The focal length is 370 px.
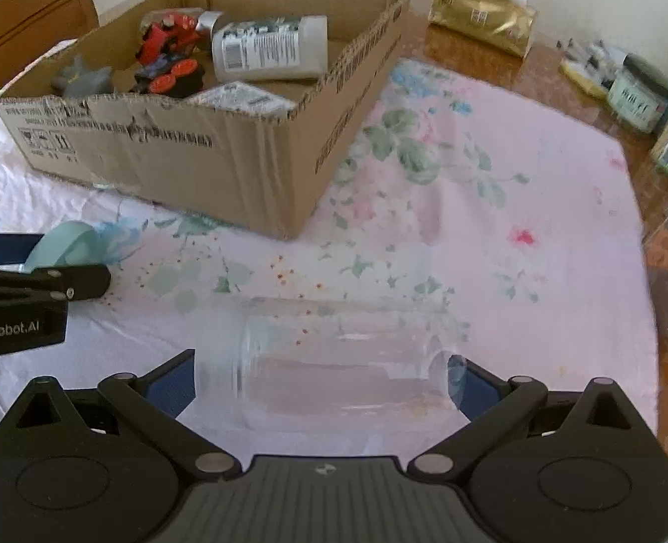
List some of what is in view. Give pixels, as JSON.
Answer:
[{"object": "thin clear jar", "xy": [332, 361]}]

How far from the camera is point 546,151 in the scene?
0.843 ft

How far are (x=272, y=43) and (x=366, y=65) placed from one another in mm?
71

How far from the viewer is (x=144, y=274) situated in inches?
7.26

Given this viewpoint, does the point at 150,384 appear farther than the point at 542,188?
No

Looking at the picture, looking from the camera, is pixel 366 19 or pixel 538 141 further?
pixel 366 19

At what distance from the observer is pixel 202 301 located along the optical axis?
178mm

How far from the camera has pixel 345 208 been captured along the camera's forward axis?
212 millimetres

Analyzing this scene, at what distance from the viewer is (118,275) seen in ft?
0.60

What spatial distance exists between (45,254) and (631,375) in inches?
13.59

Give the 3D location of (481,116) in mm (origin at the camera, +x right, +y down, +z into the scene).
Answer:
(124, -129, 274)

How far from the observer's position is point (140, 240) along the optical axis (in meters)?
0.20

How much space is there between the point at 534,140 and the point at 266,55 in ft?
0.72

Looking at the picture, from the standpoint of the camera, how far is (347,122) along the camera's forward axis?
0.677 feet

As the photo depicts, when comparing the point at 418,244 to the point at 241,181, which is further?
the point at 418,244

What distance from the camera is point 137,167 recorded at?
17.8 centimetres

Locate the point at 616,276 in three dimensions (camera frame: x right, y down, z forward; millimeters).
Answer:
(188, 4, 195)

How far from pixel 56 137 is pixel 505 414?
0.27 m
